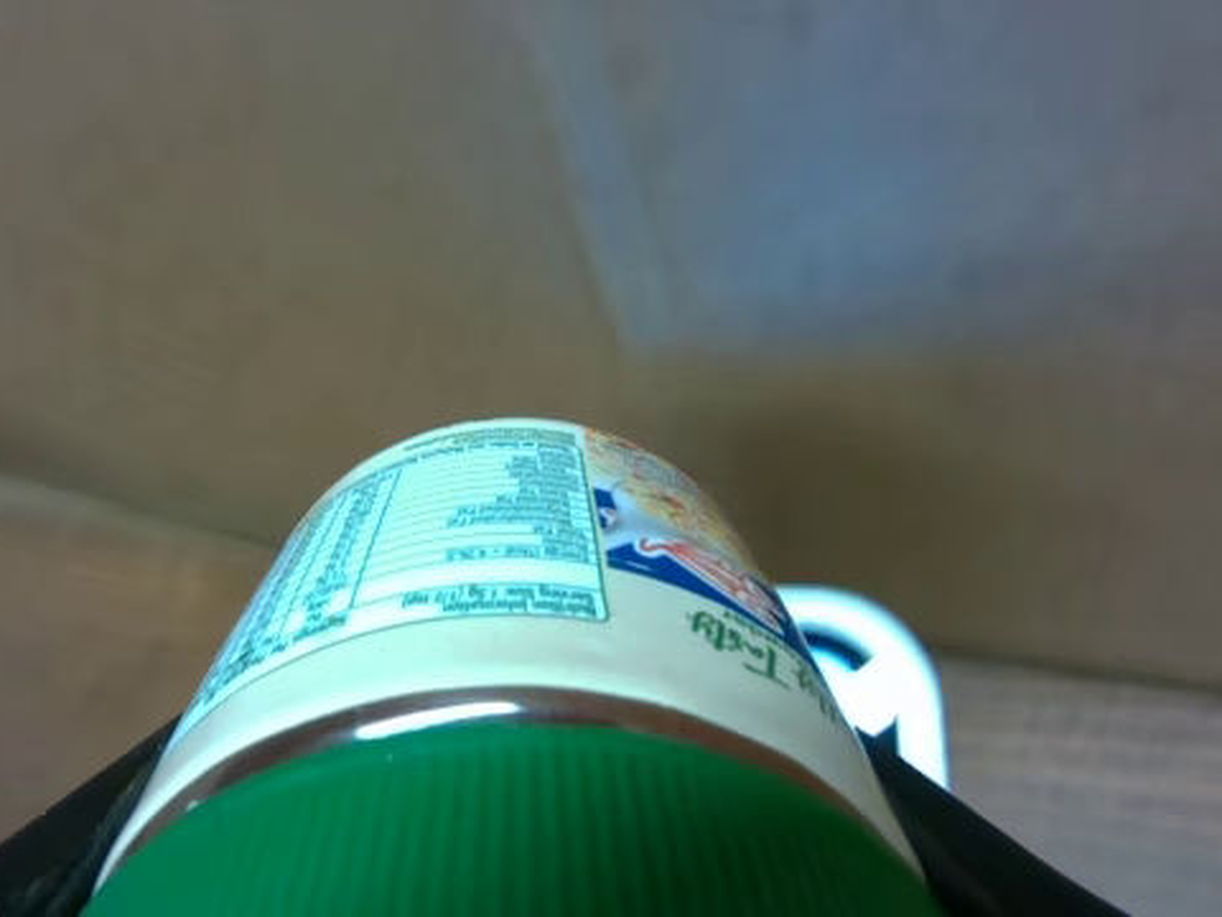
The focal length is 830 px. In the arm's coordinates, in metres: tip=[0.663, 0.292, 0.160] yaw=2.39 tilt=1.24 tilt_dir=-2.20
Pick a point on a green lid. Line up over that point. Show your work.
Green lid: pixel (515, 818)
Going straight down, the gripper lands at: (525, 758)
Offset right in the image ~ 0.012 m
Offset up in the image ~ -0.022 m
Image right, in the arm's axes = (cos(yaw), sin(yaw)) = (cos(2.39), sin(2.39)) = (-0.731, 0.683)
Image up, in the arm's axes = (-sin(yaw), cos(yaw)) = (-0.683, -0.731)
Move = offset right * image right + offset up * image up = 0.012 * (-0.731, 0.683) + (-0.022) * (-0.683, -0.731) = (0.006, 0.024) m
New position = tip + move = (0.663, 0.292) + (0.006, 0.024) = (0.669, 0.316) m
Length of the move = sqrt(0.006**2 + 0.024**2) = 0.025 m
Lined up already (within 0.02 m)? 0.025 >= 0.02, so no
